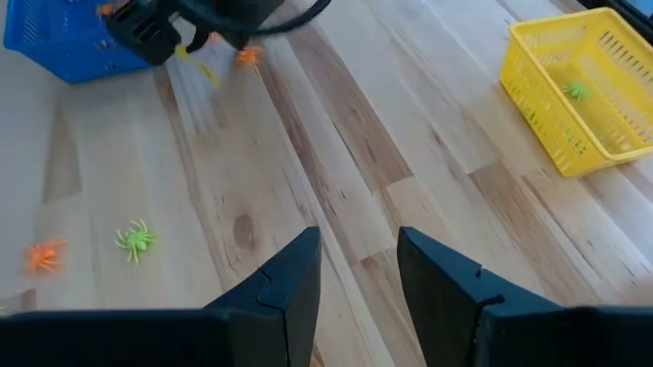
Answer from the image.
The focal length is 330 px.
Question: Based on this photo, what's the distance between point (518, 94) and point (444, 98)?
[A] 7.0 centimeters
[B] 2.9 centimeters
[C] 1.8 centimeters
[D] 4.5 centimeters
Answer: A

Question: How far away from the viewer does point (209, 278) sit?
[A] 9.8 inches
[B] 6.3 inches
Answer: A

